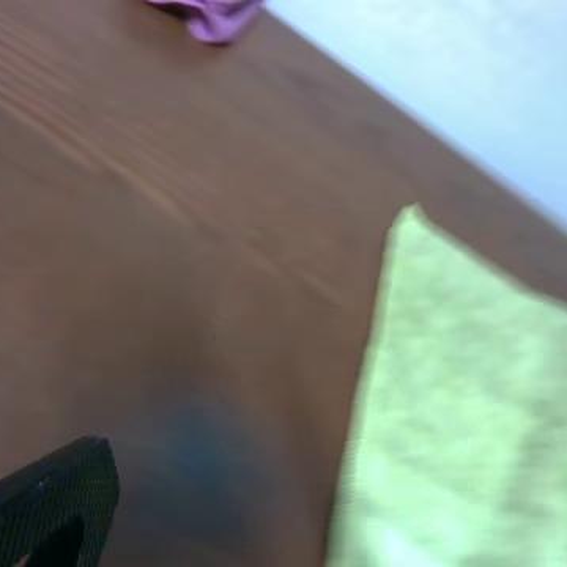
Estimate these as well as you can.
If an object sitting exactly at the photo's centre swapped places with the green cloth @ (x=496, y=385), which way would the green cloth @ (x=496, y=385) move, right or left?

left

If the right half of the photo were blacked out, could you still see the part of the green cloth @ (x=496, y=385)?

no

